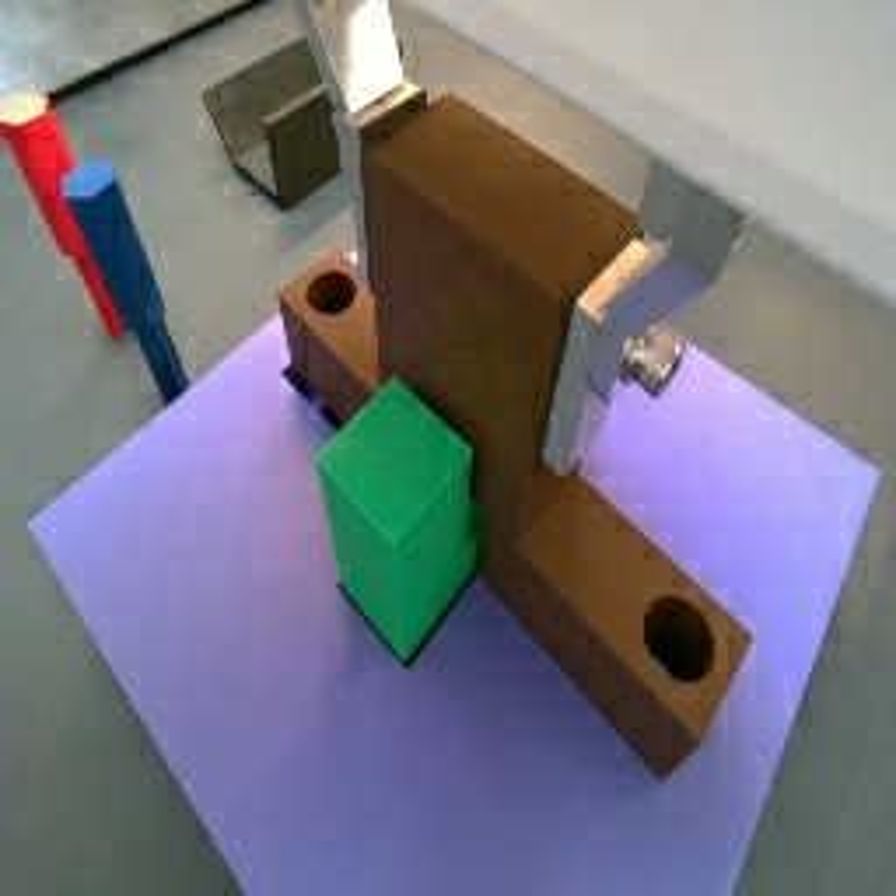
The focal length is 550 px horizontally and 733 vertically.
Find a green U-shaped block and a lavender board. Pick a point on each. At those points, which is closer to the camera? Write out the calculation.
Green U-shaped block: pixel (397, 509), depth ≈ 14.0 cm
Lavender board: pixel (246, 666), depth ≈ 17.5 cm
Comparison: 14.0 < 17.5
Closer: green U-shaped block
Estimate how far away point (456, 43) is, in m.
0.505
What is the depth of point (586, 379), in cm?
12.1
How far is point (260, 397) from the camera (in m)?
0.228
